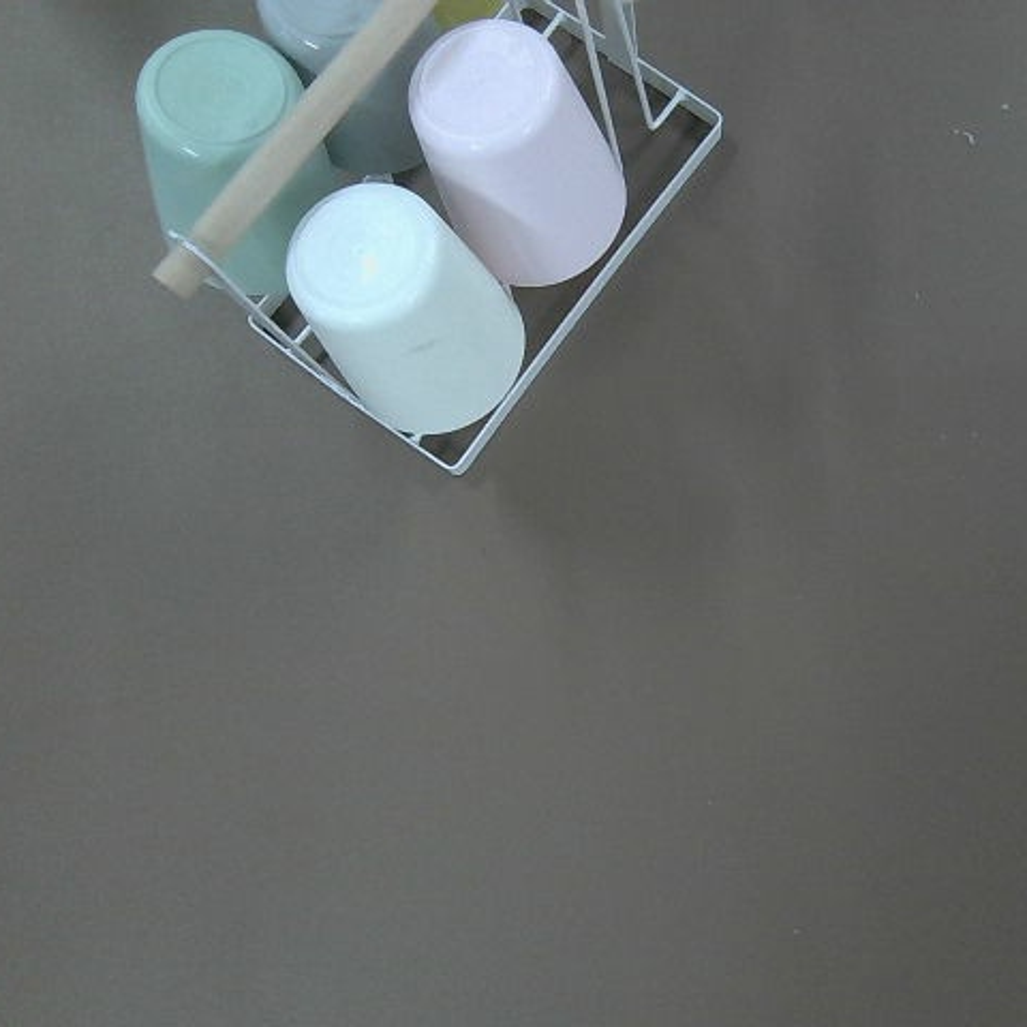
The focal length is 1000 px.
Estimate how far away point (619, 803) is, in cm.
46.3
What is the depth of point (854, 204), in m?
0.507
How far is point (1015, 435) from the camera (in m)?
0.487
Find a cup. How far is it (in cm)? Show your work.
Position in the image: (516, 150)
Endpoints: (440, 189), (591, 113)
Apparent size = √((591 - 440)² + (189 - 113)²) = 169 px
Actual size ≈ 6.3 cm
Distance = focal length · actual size / apparent size = 1000 · 6.3 / 169 = 37.3 cm
